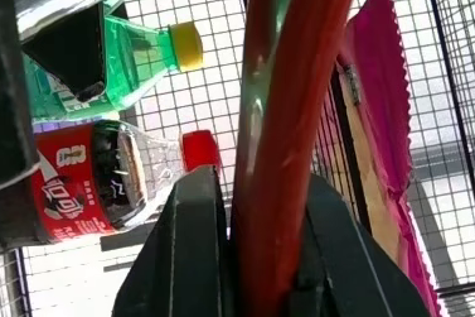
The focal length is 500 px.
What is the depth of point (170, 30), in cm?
30.2
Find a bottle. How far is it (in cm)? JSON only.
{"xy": [103, 176], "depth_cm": 23.7}
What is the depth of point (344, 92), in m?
0.17
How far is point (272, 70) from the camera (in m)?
0.06
